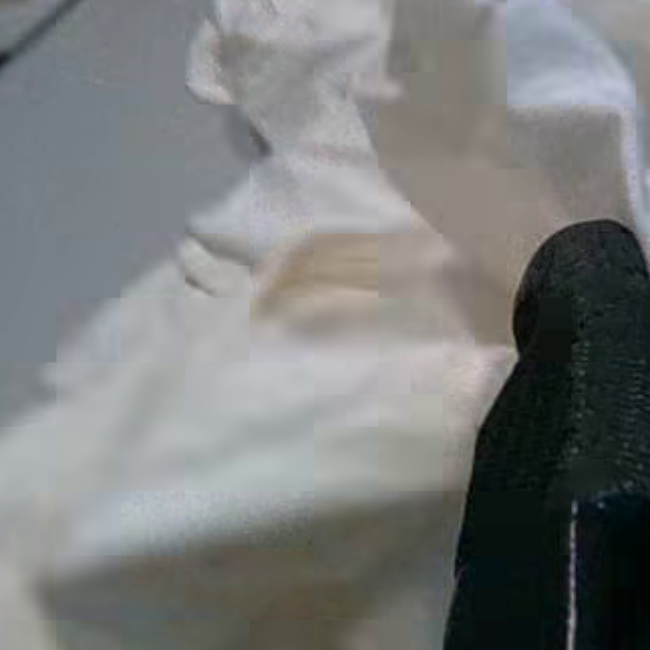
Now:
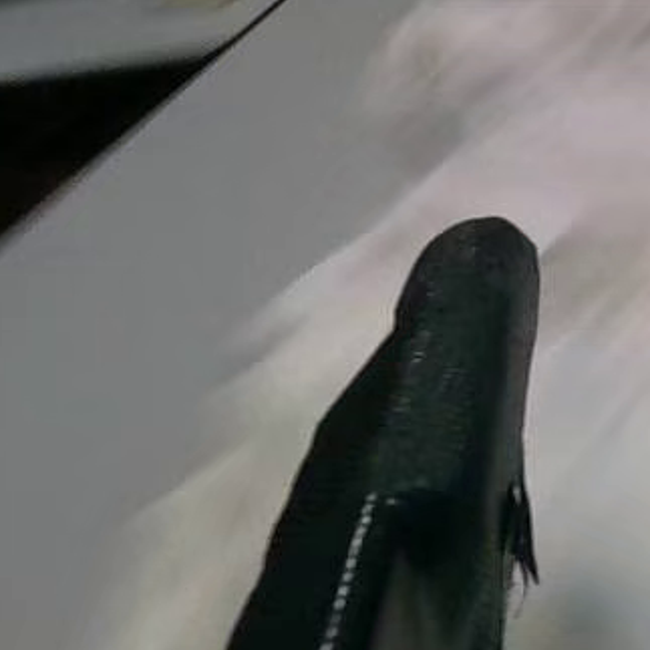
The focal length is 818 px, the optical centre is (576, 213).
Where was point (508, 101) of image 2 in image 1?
[324, 95]
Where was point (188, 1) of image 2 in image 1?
out of view
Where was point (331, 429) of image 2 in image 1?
on the gripper
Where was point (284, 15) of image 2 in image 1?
[78, 18]
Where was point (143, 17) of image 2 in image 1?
out of view
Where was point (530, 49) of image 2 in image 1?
[348, 34]
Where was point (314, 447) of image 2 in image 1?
on the gripper
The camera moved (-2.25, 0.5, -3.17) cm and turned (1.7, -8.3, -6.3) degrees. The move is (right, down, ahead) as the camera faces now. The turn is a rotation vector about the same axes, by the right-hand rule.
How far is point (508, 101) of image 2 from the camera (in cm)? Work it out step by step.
Match in image 1: (324, 95)
Lens distortion: small
With the camera's turn undone = (324, 95) rotated by (-1.7, 8.3, 6.3) degrees = (462, 103)
Parallax in x = 462 - 508 = -46 px
Pixels from centre = 462 - 576 = -114 px
Depth = (focal length * move right - pixels from centre * move ahead) / parallax = (818 * (-2.25) - (-114) * (-3.17)) / (-46) = (-1840.5 - 361.38) / (-46) = -2201.88 / (-46) = 47.9 cm
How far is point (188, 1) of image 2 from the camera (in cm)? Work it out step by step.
Match in image 1: out of view, so can't triangulate
Depth ≈ 86.7 cm
